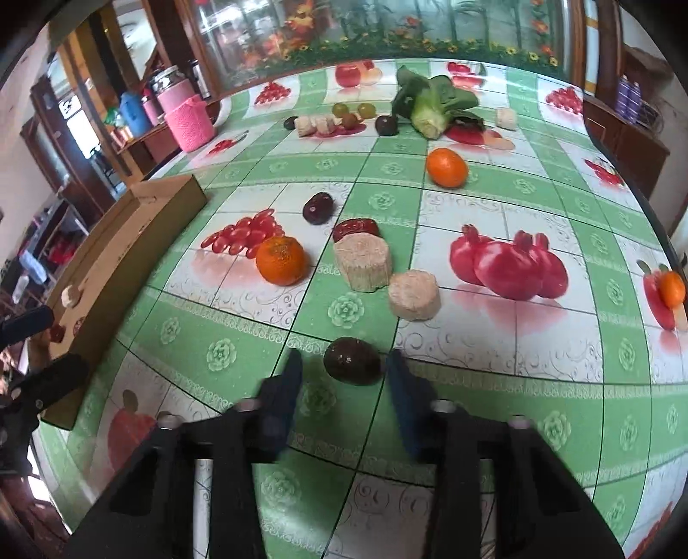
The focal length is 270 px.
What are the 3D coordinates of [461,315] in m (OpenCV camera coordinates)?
(0.065, 0.016, 0.134)

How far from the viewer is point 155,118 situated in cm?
107.0

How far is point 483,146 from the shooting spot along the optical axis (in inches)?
9.20

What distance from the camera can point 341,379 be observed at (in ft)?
0.386

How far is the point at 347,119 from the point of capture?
11.28 inches

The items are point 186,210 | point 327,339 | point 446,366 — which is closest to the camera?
point 446,366

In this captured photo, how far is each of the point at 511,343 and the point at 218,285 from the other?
193 millimetres

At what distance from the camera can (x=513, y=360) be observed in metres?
0.113

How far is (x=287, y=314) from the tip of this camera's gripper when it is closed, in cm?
4.6

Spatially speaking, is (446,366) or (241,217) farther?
(241,217)

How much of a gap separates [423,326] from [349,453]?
0.246 ft

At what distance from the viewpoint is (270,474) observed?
0.102m

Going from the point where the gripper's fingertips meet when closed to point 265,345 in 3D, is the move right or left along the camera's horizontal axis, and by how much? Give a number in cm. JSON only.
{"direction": "left", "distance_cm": 4.5}

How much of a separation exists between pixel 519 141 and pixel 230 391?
38.8cm

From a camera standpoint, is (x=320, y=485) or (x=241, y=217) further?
(x=241, y=217)

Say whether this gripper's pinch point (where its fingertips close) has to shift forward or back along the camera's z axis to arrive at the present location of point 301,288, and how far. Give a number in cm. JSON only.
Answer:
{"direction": "forward", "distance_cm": 3.4}

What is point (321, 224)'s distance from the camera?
0.635ft

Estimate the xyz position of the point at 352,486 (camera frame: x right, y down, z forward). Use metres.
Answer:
(0.005, 0.090, 0.095)

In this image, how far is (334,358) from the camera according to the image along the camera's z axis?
0.377 ft

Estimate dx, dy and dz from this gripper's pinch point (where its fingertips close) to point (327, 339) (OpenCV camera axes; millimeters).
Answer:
(-9, -8, 12)

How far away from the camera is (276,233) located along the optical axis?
7.79 inches

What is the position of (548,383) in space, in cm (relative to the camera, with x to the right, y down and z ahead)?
(10.8, 5.0, 10.0)

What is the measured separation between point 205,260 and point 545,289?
25.0 centimetres

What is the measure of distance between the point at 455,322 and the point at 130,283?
262mm

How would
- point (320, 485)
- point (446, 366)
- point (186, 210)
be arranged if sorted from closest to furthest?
point (320, 485) < point (446, 366) < point (186, 210)

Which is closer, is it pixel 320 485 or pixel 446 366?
pixel 320 485

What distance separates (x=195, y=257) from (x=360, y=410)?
18.2 cm
